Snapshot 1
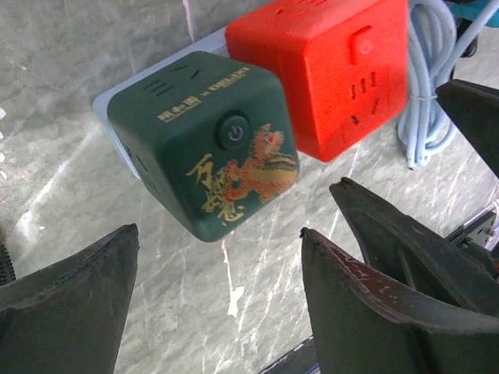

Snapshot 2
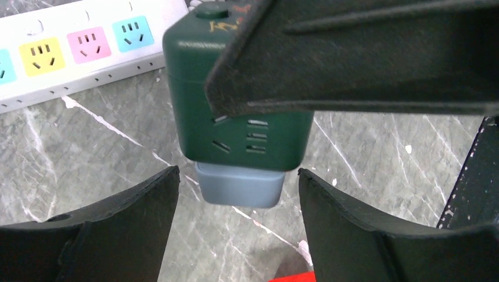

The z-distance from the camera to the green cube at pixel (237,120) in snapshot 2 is 0.10 m.
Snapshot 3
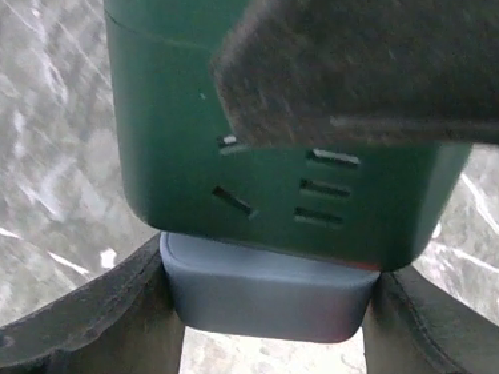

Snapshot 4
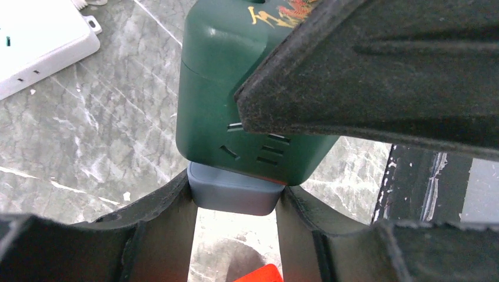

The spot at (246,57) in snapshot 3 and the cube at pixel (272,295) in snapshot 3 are 0.06 m apart.
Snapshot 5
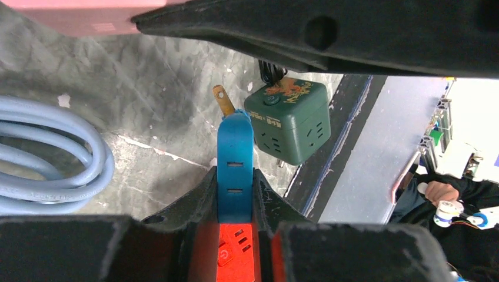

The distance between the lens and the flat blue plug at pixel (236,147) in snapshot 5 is 0.11 m.
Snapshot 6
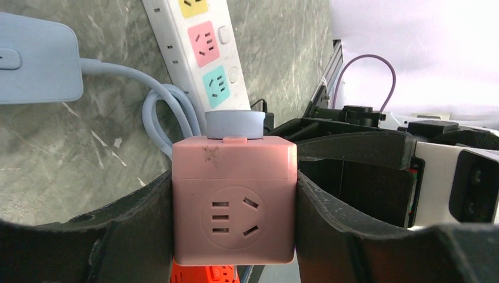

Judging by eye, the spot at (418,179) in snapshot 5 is 0.84 m from the camera.
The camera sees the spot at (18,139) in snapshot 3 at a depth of 0.24 m.
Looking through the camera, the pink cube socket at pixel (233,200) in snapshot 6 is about 0.11 m away.
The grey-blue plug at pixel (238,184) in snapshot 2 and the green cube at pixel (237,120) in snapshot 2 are 0.04 m apart.
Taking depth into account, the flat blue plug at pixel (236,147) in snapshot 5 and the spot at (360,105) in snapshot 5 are 0.33 m apart.
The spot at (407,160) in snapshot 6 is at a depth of 0.16 m.
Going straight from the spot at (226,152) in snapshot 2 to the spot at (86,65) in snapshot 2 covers 0.21 m.
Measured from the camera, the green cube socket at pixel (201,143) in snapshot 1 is 0.13 m away.
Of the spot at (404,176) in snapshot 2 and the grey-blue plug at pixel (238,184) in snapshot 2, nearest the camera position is the grey-blue plug at pixel (238,184) in snapshot 2.
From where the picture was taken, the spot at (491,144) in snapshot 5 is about 0.82 m away.
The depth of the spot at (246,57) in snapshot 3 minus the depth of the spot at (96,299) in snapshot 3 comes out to -0.03 m.
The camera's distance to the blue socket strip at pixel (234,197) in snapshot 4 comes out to 0.12 m.
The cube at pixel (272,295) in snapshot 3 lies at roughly 0.12 m from the camera.
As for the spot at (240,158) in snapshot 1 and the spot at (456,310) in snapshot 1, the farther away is the spot at (240,158) in snapshot 1.
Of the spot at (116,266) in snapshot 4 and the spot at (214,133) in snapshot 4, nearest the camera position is the spot at (116,266) in snapshot 4.
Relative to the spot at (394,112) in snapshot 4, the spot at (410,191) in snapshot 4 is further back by 0.24 m.
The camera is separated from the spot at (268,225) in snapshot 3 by 0.10 m.
